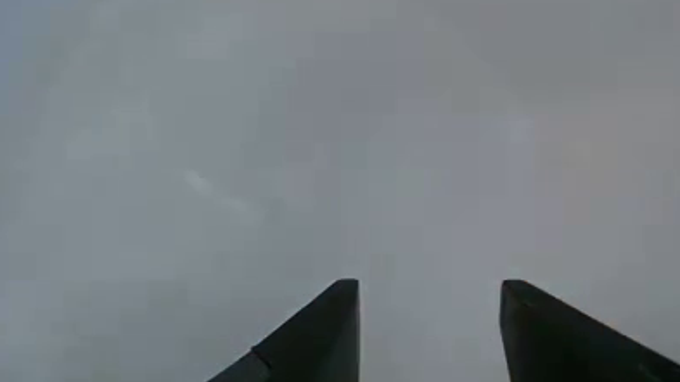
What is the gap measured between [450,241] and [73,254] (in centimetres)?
13.0

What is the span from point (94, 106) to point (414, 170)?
0.109 meters

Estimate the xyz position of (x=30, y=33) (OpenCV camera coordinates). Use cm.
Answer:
(-9.8, -5.0, 18.4)

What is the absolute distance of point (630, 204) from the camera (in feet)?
0.691

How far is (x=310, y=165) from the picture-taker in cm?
19.6

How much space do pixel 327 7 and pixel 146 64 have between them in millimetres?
63

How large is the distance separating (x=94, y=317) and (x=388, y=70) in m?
0.131

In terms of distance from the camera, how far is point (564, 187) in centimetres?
20.7

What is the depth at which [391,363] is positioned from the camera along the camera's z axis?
8.07 inches

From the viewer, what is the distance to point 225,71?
19.1 centimetres

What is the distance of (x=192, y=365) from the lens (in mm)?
197

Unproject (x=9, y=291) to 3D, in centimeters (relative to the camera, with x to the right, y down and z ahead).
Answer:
(-10.9, 3.3, 18.9)

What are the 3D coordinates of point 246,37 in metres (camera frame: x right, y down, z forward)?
(-0.031, -0.051, 0.191)

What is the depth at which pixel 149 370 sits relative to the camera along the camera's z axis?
19.6 cm

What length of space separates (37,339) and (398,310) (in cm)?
12.4

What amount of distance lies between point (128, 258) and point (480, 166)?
127mm

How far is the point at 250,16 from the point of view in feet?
0.626

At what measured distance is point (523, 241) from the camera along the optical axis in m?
0.207

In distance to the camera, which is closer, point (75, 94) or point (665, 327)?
point (75, 94)
